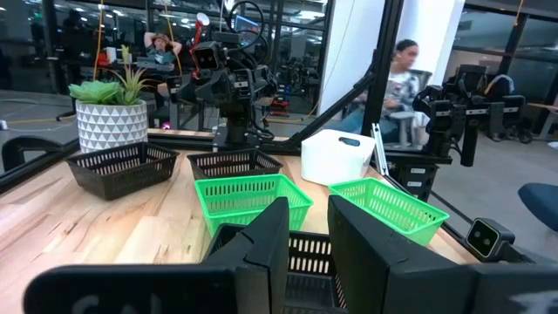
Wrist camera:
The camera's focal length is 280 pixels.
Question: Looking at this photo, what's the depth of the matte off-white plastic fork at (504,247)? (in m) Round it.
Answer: not visible

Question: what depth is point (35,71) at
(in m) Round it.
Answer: 3.9

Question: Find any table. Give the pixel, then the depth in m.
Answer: (179,209), 0.5 m

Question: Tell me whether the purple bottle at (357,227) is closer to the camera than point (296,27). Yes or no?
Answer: not found

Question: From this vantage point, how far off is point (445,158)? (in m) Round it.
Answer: 0.9

